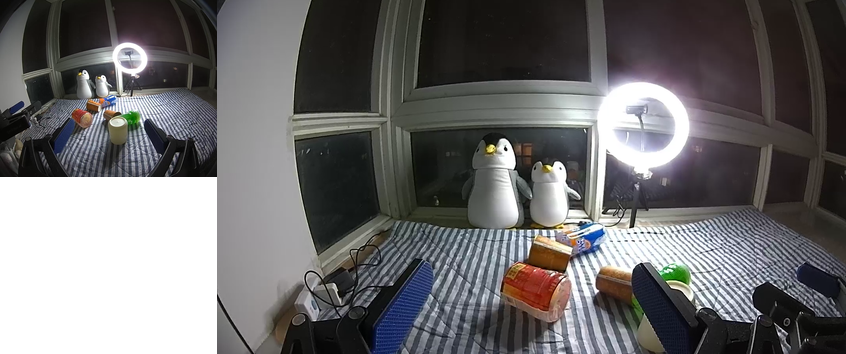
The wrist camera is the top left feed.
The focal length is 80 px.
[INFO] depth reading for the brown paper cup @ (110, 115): 40.4 centimetres.
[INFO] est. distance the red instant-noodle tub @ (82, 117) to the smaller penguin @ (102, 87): 42.2 centimetres.
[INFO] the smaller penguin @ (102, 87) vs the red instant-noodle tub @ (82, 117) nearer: The red instant-noodle tub.
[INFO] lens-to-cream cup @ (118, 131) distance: 27.4 centimetres.
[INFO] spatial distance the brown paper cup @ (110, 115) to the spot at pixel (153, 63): 69.7 centimetres.
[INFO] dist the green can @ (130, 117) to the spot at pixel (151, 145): 16.8 centimetres.
